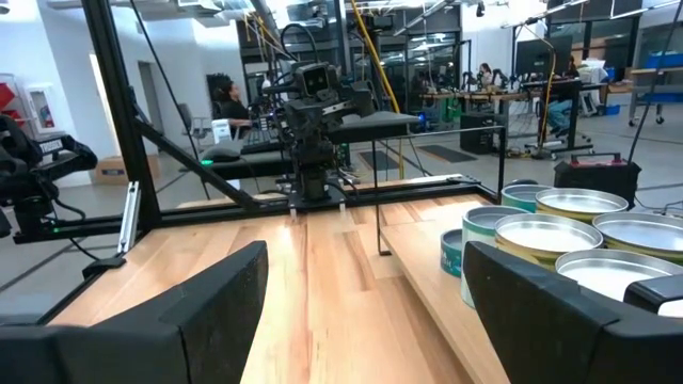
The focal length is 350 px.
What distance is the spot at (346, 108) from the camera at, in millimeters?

598

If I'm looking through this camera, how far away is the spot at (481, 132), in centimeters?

482.5

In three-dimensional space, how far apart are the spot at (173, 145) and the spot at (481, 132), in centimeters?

479.4

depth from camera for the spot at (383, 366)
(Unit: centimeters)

32.5

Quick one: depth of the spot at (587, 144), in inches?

161.3

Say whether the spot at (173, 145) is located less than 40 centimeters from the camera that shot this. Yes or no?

No.

